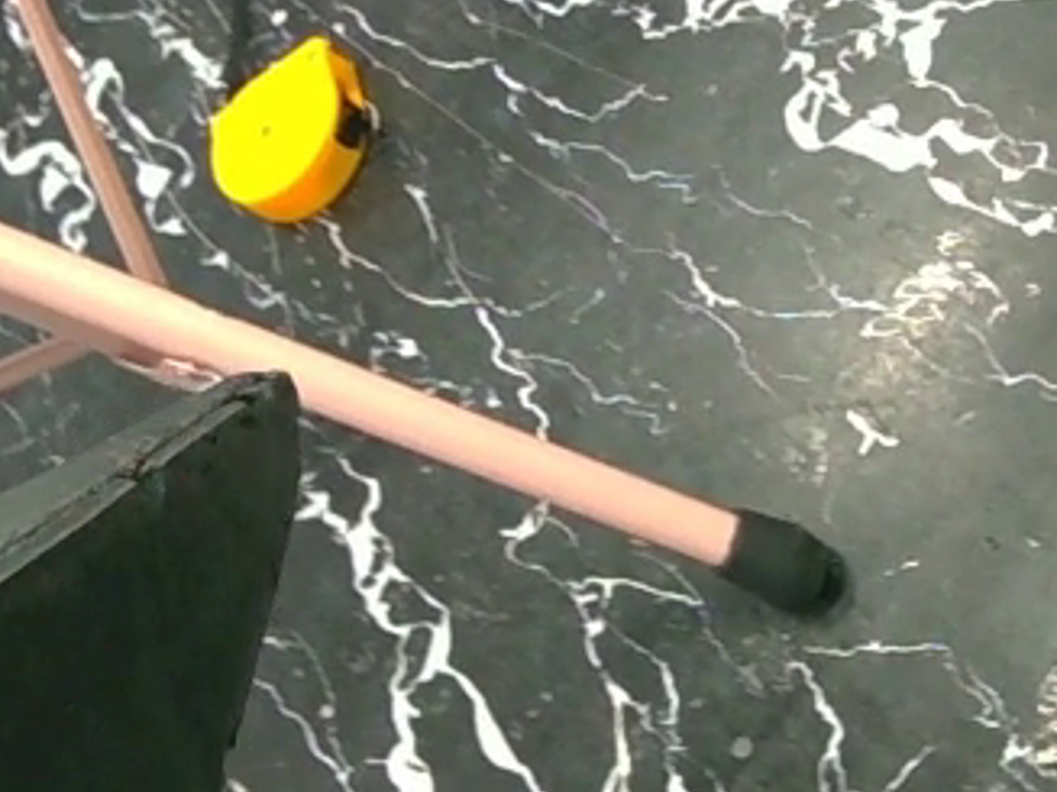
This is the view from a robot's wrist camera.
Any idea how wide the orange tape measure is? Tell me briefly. The orange tape measure: about 6.0 centimeters.
